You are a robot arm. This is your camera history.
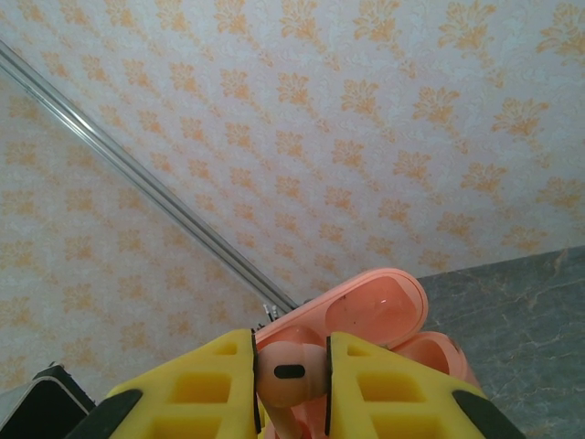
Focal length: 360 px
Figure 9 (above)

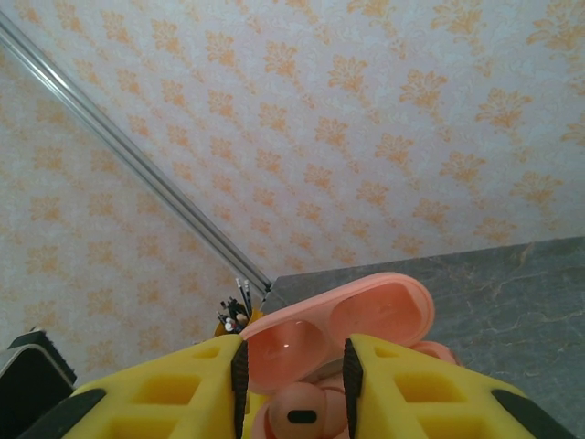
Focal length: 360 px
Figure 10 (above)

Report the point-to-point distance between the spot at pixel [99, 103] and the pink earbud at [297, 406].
76.9 centimeters
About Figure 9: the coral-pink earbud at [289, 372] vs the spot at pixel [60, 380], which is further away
The spot at pixel [60, 380]
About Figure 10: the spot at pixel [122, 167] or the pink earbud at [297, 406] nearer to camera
The pink earbud at [297, 406]
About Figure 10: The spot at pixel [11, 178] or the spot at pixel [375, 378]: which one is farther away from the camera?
The spot at pixel [11, 178]
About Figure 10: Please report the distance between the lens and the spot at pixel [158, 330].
73.5 centimeters
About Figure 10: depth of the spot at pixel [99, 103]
70.3 centimeters
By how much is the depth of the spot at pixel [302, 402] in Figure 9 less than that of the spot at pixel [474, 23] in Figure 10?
28.3 centimeters
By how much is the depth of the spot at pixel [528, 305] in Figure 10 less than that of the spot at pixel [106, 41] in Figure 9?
10.9 centimeters
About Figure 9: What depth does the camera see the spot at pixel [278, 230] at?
74.1 centimeters
